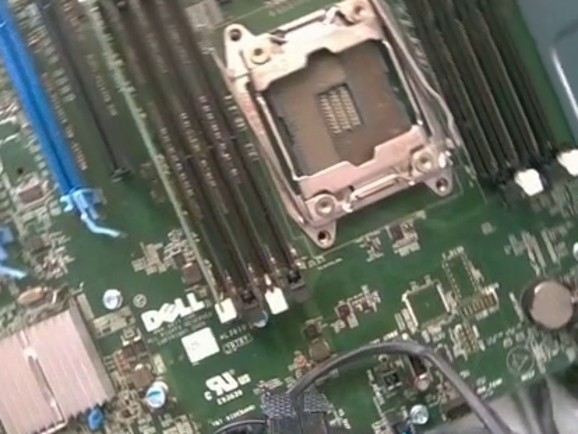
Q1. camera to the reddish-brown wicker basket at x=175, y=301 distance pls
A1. not in this picture

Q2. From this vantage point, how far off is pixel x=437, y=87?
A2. ~23.9 cm

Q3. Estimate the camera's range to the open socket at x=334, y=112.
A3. ~23.4 cm

